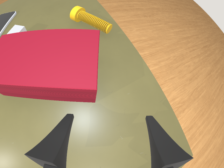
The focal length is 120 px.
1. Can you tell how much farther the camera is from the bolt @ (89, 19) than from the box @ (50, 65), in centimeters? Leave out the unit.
7.7
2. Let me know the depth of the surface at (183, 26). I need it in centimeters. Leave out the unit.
150.0
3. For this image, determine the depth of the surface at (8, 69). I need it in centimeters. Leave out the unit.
9.0
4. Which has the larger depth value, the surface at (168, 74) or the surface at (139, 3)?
surface at (139, 3)
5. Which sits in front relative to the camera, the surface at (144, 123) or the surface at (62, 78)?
surface at (62, 78)
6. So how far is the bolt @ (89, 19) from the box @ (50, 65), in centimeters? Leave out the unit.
12.3
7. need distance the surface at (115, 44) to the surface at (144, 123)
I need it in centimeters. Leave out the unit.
13.5
